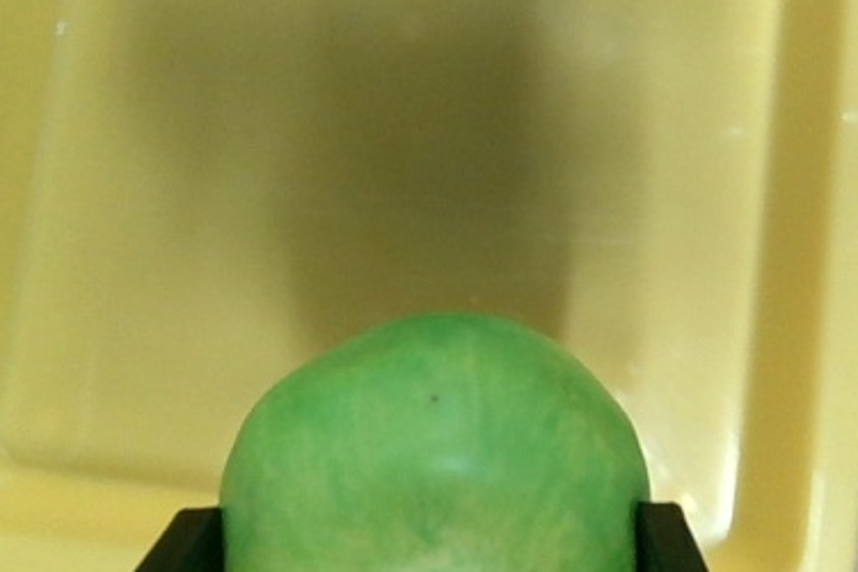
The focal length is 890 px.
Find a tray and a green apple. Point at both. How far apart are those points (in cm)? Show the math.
Tray: at (348, 10), depth ~ 26.5 cm
Green apple: at (433, 490), depth ~ 13.2 cm
Difference in the image plane ~ 10.8 cm
Depth difference = 26.5 - 13.2 = 13.3 cm
Straight-line distance = sqrt(difference in the image plane**2 + depth difference**2) = sqrt(10.8**2 + 13.3**2) = 17.1 cm
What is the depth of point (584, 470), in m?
0.138
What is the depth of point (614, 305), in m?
0.255
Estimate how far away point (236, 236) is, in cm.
25.9
